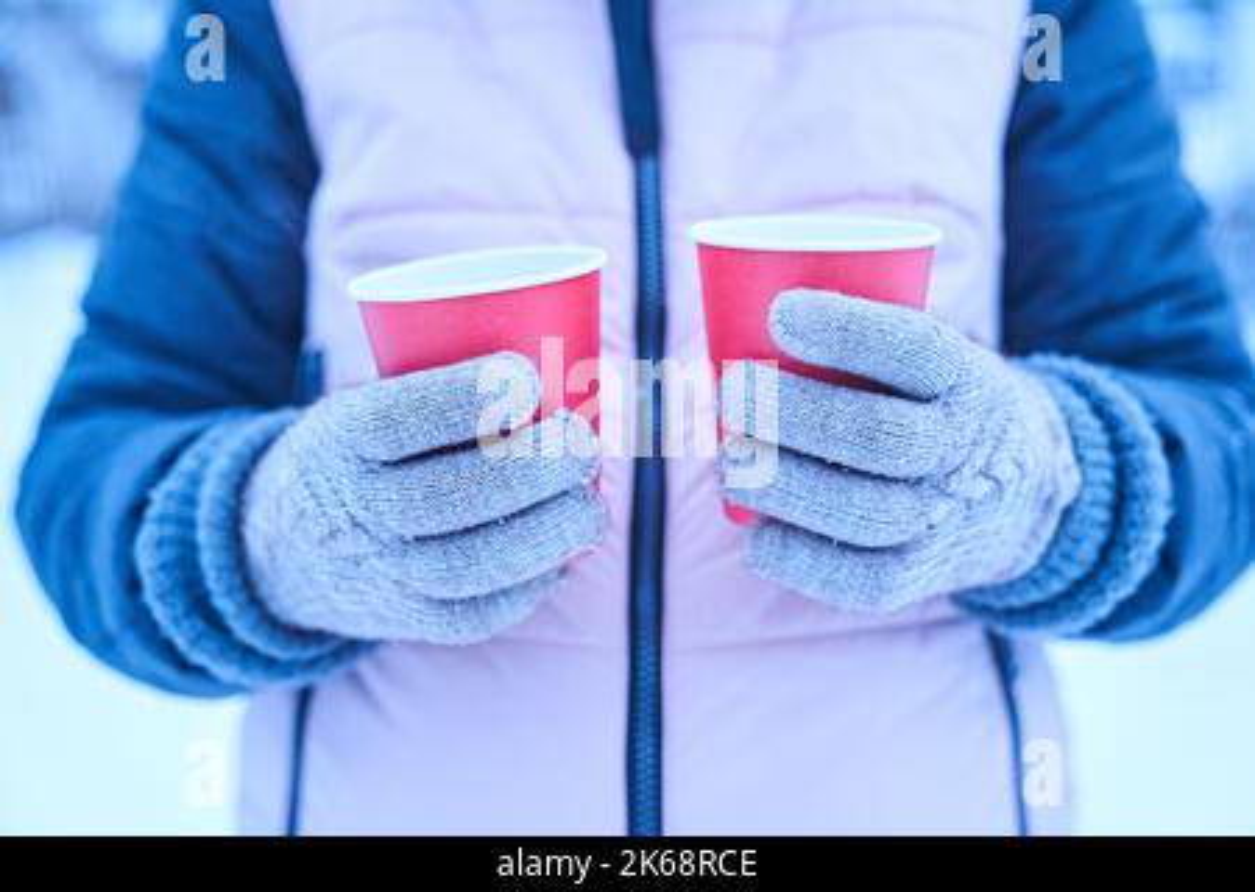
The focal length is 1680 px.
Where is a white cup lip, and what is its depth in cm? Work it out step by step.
Position in the image: (475, 274)
Edge pixels: (350, 291), (606, 257)
Size in pixels = √((606 - 350)² + (291 - 257)²) = 258 px
Actual size ≈ 8.2 cm
Depth = focal length × actual size / size in pixels = 1680 × 8.2 / 258 = 53.4 cm
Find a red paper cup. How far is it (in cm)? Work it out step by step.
Position in the image: (801, 263)
Edge pixels: (706, 313), (938, 229)
Size in pixels = √((938 - 706)² + (313 - 229)²) = 247 px
Actual size ≈ 7.4 cm
Depth = focal length × actual size / size in pixels = 1680 × 7.4 / 247 = 50.3 cm
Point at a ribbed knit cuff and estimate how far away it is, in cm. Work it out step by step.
Position in the image: (1097, 514)
Edge pixels: (1055, 634), (1125, 388)
Size in pixels = √((1125 - 1055)² + (634 - 388)²) = 256 px
Actual size ≈ 8.8 cm
Depth = focal length × actual size / size in pixels = 1680 × 8.8 / 256 = 57.8 cm
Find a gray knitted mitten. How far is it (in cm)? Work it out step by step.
Position in the image: (422, 505)
Edge pixels: (246, 553), (595, 458)
Size in pixels = √((595 - 246)² + (553 - 458)²) = 362 px
Actual size ≈ 11.1 cm
Depth = focal length × actual size / size in pixels = 1680 × 11.1 / 362 = 51.5 cm
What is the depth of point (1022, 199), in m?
0.663
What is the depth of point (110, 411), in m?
0.661
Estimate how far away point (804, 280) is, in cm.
50.1
